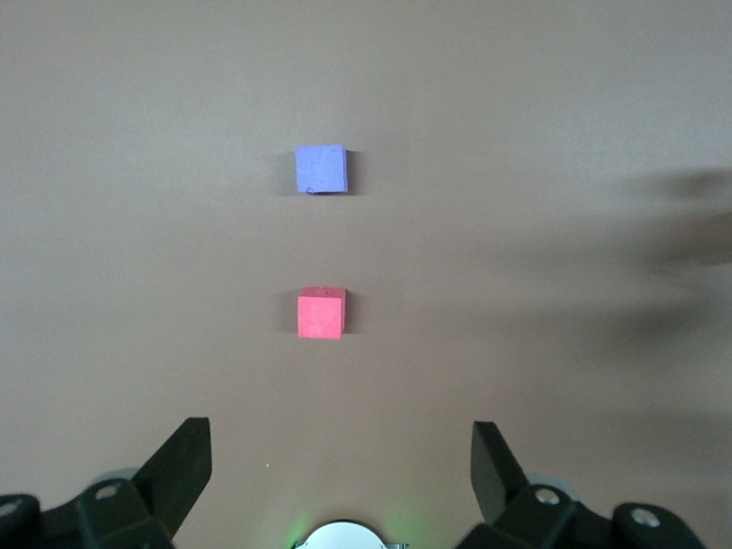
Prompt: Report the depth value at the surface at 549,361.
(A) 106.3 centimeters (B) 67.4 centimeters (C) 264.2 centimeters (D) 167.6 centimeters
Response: B

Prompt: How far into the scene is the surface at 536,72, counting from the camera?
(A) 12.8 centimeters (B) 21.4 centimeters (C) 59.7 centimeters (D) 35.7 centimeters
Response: C

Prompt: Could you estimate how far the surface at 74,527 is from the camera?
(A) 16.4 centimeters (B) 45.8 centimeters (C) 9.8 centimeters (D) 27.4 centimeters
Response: C

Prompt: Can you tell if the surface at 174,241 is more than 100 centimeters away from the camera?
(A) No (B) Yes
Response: A

